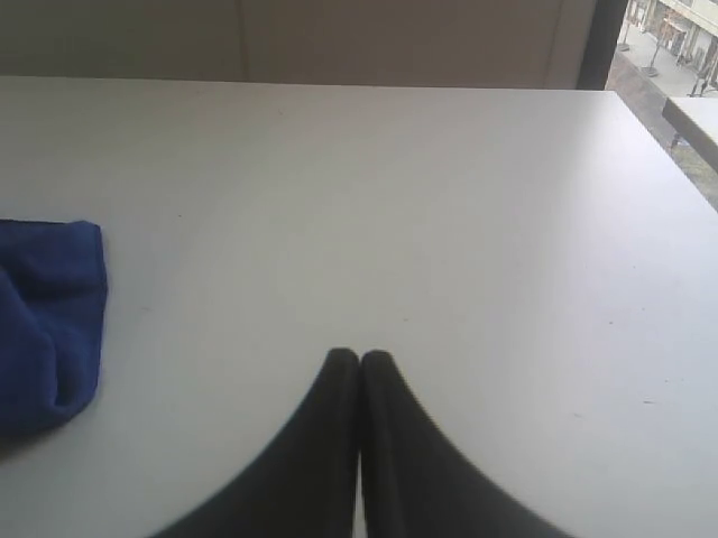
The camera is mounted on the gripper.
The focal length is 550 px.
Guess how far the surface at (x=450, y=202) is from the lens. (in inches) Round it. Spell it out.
eighteen inches
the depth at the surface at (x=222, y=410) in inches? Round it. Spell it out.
twelve inches
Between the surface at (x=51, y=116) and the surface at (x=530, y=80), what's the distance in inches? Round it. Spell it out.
twenty-six inches
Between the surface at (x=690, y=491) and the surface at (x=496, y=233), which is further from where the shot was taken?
the surface at (x=496, y=233)
